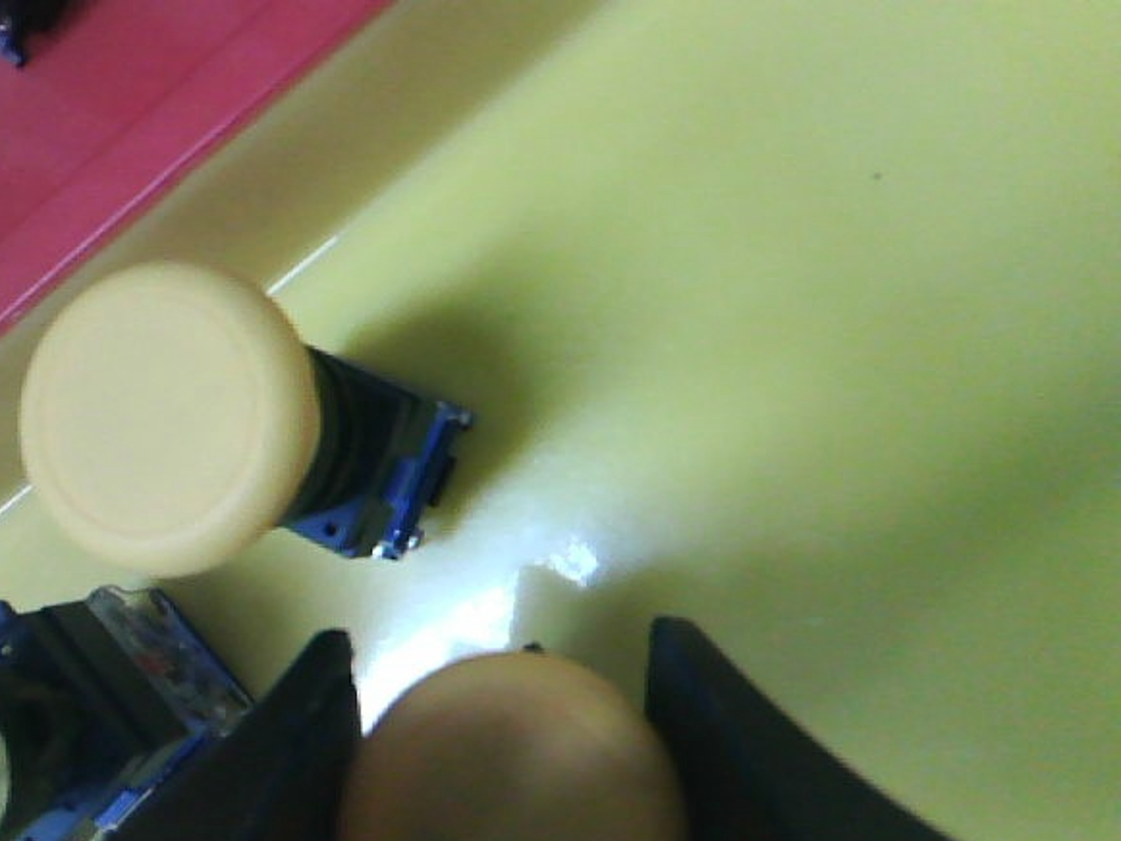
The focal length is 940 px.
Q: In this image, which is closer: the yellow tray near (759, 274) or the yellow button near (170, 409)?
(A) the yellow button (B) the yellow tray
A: (A)
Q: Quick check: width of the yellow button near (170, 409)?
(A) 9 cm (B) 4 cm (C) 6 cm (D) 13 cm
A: (B)
